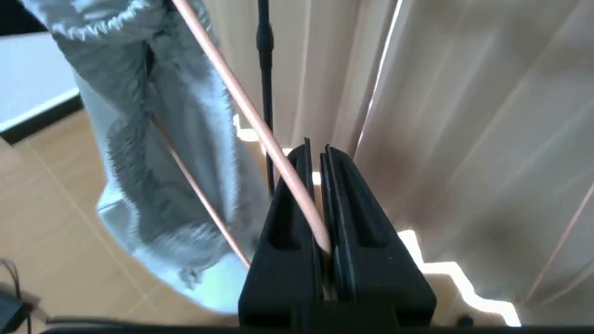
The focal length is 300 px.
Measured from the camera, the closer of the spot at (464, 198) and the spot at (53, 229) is the spot at (464, 198).
